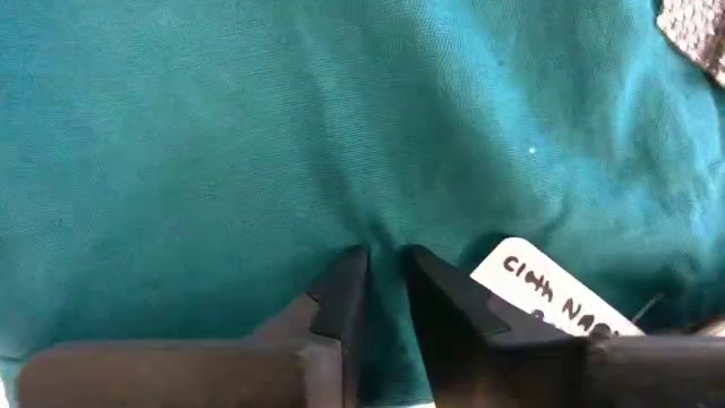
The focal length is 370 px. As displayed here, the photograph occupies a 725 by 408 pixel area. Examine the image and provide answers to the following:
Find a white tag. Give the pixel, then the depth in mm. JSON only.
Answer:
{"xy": [549, 294], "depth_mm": 109}

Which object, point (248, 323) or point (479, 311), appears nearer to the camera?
point (479, 311)

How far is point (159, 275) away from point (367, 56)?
0.084 meters

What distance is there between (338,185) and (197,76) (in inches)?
1.85

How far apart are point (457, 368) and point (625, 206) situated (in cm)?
8.1

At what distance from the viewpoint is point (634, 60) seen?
0.348 feet

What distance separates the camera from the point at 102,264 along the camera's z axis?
9.9 cm

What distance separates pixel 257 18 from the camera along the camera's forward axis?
3.79 inches

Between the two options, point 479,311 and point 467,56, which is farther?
point 467,56

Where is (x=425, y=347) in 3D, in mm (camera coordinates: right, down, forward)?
(15, 34, 87)

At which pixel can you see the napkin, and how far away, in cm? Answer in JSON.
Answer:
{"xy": [384, 240], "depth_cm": 10.6}

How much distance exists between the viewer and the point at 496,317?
6.4 centimetres

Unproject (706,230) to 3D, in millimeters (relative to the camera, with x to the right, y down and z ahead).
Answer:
(106, 8, 111)

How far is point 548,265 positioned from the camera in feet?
0.356

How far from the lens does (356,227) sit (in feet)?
0.342

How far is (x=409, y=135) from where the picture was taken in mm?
103

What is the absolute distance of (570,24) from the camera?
104 mm

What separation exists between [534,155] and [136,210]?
0.112m
